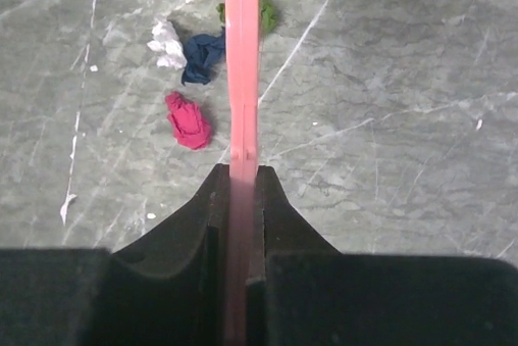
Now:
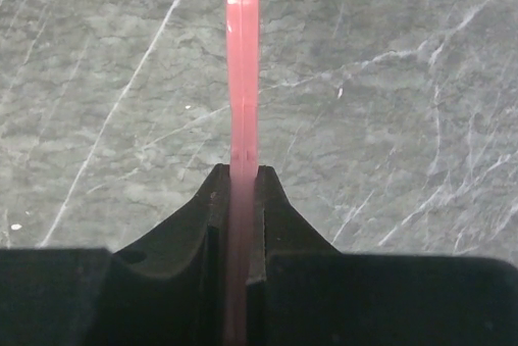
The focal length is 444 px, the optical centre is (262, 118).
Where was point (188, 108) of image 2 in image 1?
[315, 125]
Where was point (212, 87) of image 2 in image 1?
[341, 106]
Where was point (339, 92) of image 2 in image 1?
[477, 123]
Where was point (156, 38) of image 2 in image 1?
[292, 54]
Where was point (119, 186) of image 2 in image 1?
hidden
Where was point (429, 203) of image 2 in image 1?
out of view
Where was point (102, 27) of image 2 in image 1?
hidden
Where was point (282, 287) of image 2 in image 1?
on the gripper
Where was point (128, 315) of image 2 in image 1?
on the gripper
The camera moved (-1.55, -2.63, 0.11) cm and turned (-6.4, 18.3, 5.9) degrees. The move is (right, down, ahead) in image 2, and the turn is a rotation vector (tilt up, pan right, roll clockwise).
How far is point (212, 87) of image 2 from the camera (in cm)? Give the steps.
In image 1: (341, 106)
Lens distortion: small
With the camera's turn undone = (341, 106) rotated by (6.4, -18.3, -5.9) degrees = (194, 55)
Disparity in y = 55 - 87 = -32 px
Pixels from centre = 55 - 118 = -63 px
Depth = (focal length * move down - pixels from centre * move ahead) / disparity = (444 * (-2.63) - (-63) * 0.11) / (-32) = (-1167.72 - (-6.93)) / (-32) = -1160.79 / (-32) = 36.3 cm
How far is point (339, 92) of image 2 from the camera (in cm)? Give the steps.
In image 1: (477, 123)
Lens distortion: small
With the camera's turn undone = (477, 123) rotated by (6.4, -18.3, -5.9) degrees = (319, 61)
Disparity in y = 61 - 92 = -31 px
Pixels from centre = 61 - 118 = -57 px
Depth = (focal length * move down - pixels from centre * move ahead) / disparity = (444 * (-2.63) - (-57) * 0.11) / (-31) = (-1167.72 - (-6.27)) / (-31) = -1161.45 / (-31) = 37.5 cm
